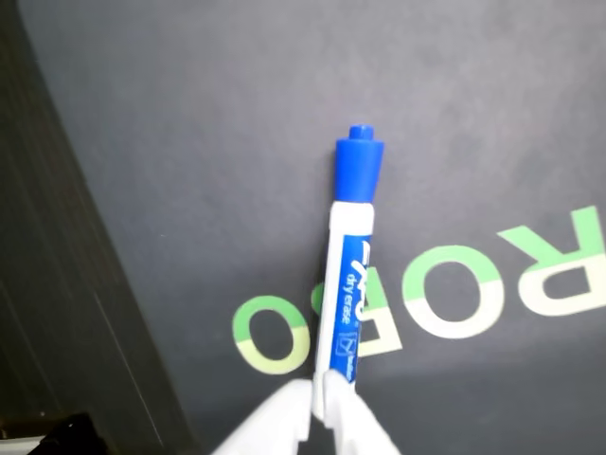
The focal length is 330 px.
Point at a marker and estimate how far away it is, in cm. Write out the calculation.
Pixel: (358, 151)
Edges: (326, 270), (365, 274)
Size in the image = sqrt((365 - 326)^2 + (274 - 270)^2) = 39 px
Actual size: about 1.5 cm
Depth = focal length * actual size / size in the image = 330 * 1.5 / 39 = 12.7 cm
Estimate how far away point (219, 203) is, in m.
0.149
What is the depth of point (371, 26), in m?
0.122
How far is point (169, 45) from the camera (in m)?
0.138
